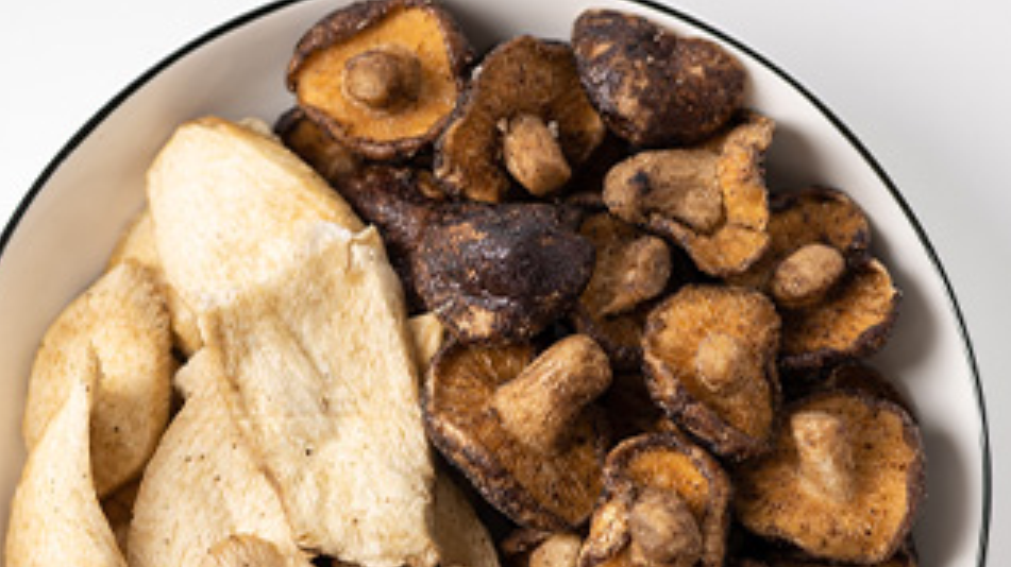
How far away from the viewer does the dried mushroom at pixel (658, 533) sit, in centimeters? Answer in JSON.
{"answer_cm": 47.6}
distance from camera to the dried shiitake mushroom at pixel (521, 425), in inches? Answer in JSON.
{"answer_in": 19.4}
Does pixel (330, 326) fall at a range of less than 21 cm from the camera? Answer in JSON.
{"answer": false}
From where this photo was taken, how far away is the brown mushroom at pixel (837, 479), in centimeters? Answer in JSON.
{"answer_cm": 49.2}
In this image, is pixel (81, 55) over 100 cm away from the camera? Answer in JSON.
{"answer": false}
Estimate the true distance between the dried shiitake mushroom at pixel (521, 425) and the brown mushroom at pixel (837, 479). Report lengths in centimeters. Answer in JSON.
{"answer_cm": 5.6}
